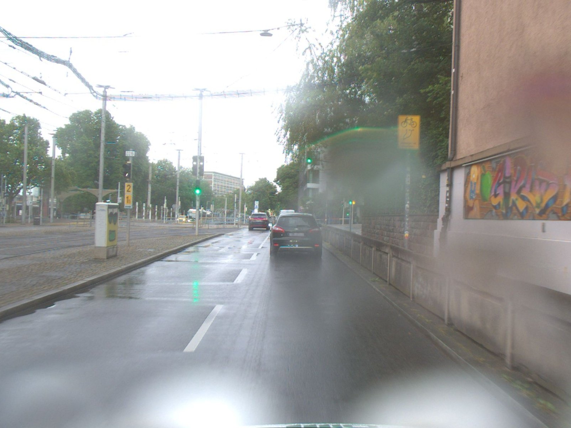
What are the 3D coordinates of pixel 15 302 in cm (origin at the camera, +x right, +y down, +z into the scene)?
(-416, 131, 902)

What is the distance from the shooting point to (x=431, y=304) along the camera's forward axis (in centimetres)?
854

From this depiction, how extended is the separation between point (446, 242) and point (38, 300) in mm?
9545

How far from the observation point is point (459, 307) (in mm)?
7215

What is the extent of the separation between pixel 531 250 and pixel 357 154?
67.3 ft

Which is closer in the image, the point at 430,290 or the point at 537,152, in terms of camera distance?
the point at 430,290

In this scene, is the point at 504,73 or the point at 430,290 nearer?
the point at 430,290

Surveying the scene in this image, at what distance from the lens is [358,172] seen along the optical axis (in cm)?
3145

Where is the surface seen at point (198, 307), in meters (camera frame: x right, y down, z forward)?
(-1.42, 1.46, 9.51)

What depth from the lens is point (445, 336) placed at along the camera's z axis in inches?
276

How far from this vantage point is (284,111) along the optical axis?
35326 mm

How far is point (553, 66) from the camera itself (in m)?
9.40

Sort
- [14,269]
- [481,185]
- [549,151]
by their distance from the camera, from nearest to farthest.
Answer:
[549,151] < [481,185] < [14,269]

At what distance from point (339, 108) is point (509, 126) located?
1943 centimetres

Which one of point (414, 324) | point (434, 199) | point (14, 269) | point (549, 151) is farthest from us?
point (434, 199)

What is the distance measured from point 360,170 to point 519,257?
70.8 feet

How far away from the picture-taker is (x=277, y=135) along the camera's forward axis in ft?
105

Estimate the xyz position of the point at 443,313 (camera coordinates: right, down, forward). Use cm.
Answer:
(217, 130, 786)

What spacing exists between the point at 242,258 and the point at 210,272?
15.3ft

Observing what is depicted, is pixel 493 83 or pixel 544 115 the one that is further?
pixel 493 83

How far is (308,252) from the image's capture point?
18.8m

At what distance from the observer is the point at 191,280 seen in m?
13.4

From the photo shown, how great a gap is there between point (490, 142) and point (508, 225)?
2150mm
